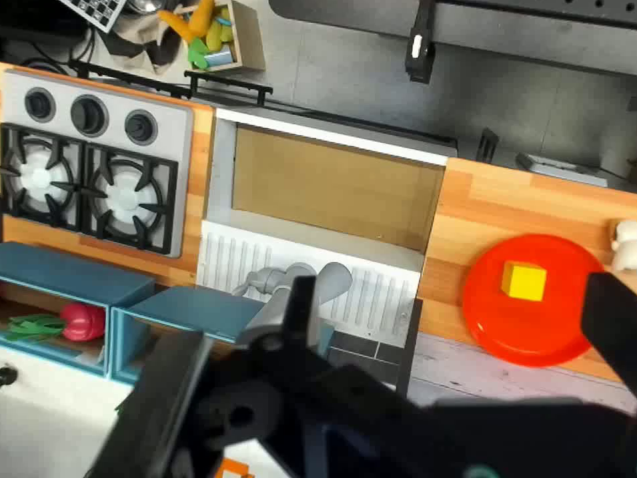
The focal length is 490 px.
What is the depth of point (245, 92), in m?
1.197
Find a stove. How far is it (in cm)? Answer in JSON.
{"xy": [96, 165], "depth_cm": 72.1}
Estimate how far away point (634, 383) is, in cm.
13.2
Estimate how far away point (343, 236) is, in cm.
77.3
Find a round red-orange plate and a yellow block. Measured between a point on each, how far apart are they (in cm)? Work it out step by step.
Round red-orange plate: at (556, 330), depth ≈ 65.8 cm
Yellow block: at (525, 280), depth ≈ 62.4 cm
Gap across the image ≈ 8.8 cm
Depth gap = 65.8 - 62.4 = 3.4 cm
Total distance = √(gap across the image² + depth gap²) = √(8.8² + 3.4²) = 9.4 cm
